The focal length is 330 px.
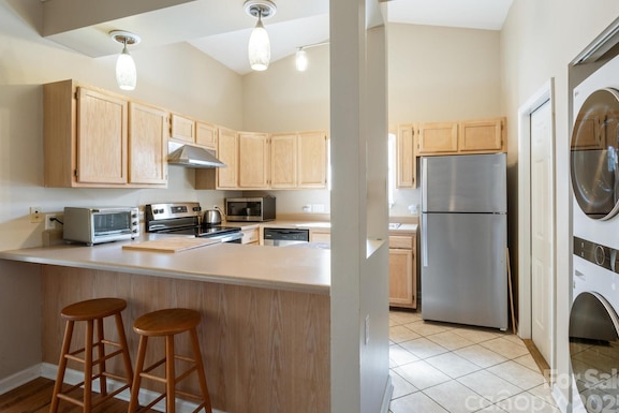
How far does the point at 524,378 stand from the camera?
8.00 feet

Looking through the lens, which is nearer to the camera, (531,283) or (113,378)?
(113,378)

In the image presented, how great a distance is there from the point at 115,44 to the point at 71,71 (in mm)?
471

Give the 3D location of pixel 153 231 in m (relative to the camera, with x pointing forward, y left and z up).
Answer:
(3.42, 1.60, -0.25)

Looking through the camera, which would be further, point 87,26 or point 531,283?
point 531,283

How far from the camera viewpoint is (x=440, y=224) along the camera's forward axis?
3.43m

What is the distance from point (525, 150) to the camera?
3.04 metres

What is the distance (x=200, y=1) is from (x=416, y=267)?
3.46 meters

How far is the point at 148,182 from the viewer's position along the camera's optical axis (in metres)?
3.05

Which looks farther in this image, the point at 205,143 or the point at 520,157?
the point at 205,143

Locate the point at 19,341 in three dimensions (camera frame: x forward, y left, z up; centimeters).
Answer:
(237, 205, -96)

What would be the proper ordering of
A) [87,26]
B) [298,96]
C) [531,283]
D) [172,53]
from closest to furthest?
1. [87,26]
2. [531,283]
3. [172,53]
4. [298,96]

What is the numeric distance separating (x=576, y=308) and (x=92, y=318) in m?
2.64

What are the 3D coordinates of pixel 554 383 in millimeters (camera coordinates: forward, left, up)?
(2225, -1636, -1183)

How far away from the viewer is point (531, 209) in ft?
9.88

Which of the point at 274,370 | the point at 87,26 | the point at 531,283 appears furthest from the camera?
the point at 531,283

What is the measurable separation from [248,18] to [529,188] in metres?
2.78

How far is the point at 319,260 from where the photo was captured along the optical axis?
6.60 feet

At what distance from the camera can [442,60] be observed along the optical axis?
412 cm

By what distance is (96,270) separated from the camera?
232cm

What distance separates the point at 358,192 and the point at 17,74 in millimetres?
2556

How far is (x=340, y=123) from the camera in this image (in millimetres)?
1390

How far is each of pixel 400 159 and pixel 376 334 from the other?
2.62 meters
